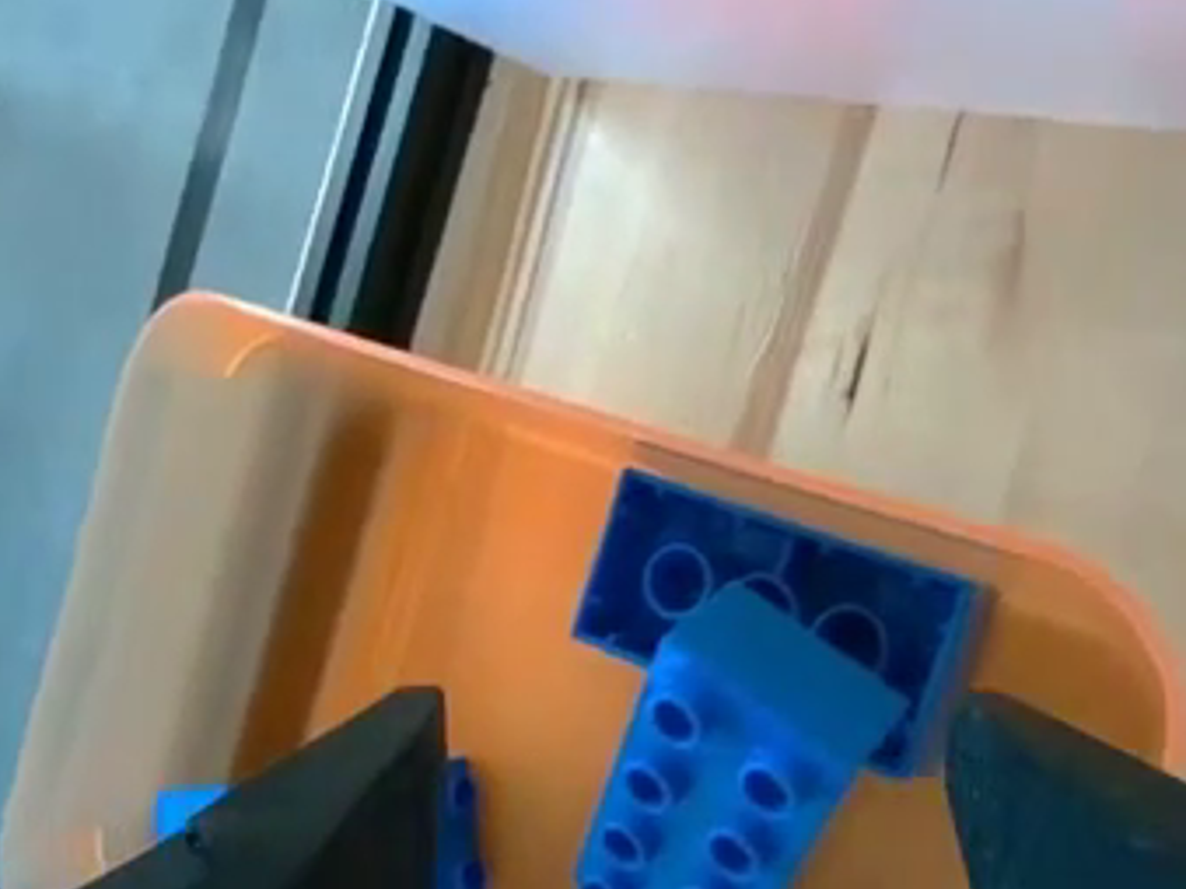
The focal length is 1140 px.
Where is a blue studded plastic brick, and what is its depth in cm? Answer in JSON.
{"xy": [764, 719], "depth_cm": 15.4}
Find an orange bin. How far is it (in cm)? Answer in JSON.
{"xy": [351, 498], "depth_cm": 25.7}
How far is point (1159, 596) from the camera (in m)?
0.177
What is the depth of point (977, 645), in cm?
18.1
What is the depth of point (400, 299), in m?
0.259
